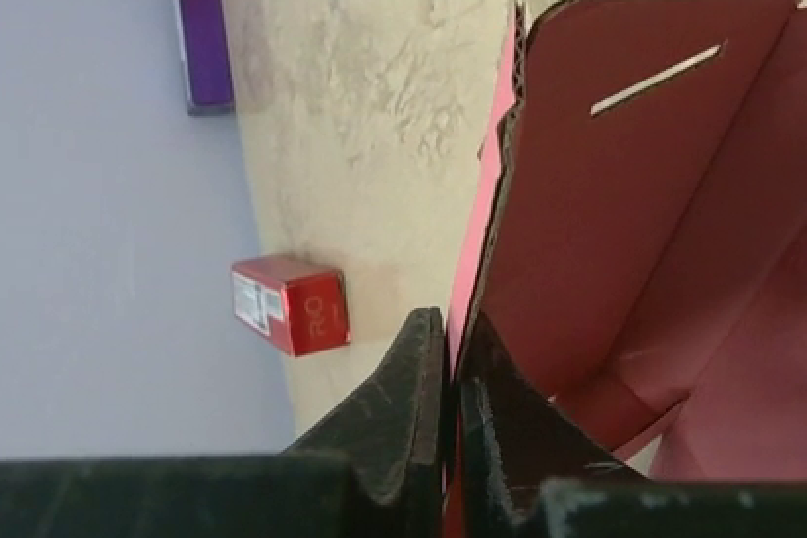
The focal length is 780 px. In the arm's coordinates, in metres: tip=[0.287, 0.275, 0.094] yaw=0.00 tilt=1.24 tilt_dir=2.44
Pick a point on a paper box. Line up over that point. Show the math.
Paper box: at (780, 266)
Going straight down, the gripper lands at: (566, 313)
Gap right in the picture: about 0.008 m
Gap up in the picture: about 0.007 m
Picture right, in the arm's axes = (cos(yaw), sin(yaw)) = (cos(0.00), sin(0.00)) = (1.000, 0.000)
Picture up, in the arm's axes = (-sin(yaw), cos(yaw)) = (0.000, 1.000)
Move = gap right * picture right + gap up * picture up = 0.008 * (1.000, 0.000) + 0.007 * (0.000, 1.000) = (0.008, 0.007) m
New position = tip + move = (0.287, 0.275) + (0.008, 0.007) = (0.295, 0.282) m
Distance to move = sqrt(0.008^2 + 0.007^2) = 0.011 m
Lined up to begin with (within 0.02 m)? 0.011 < 0.02, so yes
